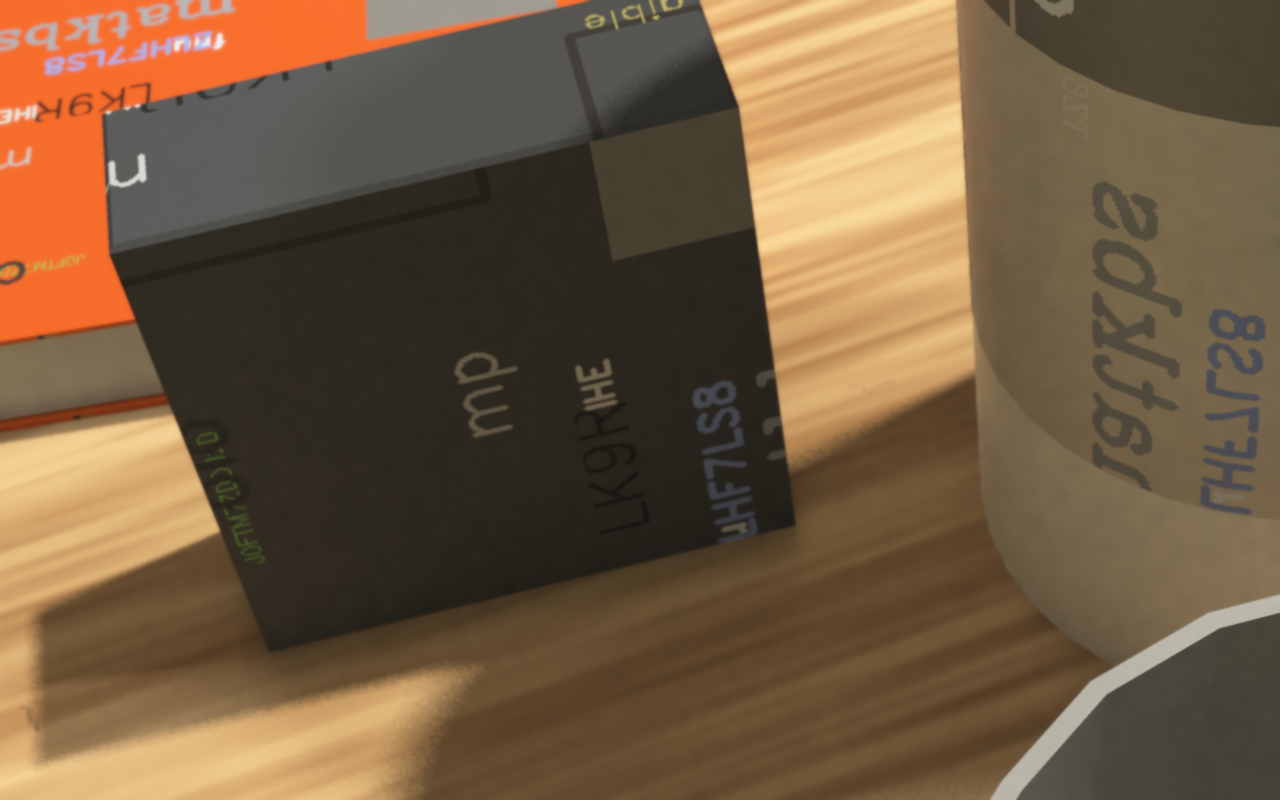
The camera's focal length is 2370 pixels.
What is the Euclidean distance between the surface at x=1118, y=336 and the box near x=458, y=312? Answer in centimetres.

Best guess: 9 centimeters.

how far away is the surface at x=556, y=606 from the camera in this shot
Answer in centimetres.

Approximately 36 centimeters.

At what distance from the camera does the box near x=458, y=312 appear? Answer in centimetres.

Approximately 32 centimeters.

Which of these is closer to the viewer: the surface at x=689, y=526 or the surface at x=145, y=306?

It's the surface at x=145, y=306.

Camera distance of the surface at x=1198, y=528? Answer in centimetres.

About 30 centimeters from the camera.

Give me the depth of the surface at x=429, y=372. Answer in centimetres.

I'd say 32 centimeters.

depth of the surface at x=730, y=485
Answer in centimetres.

About 35 centimeters from the camera.

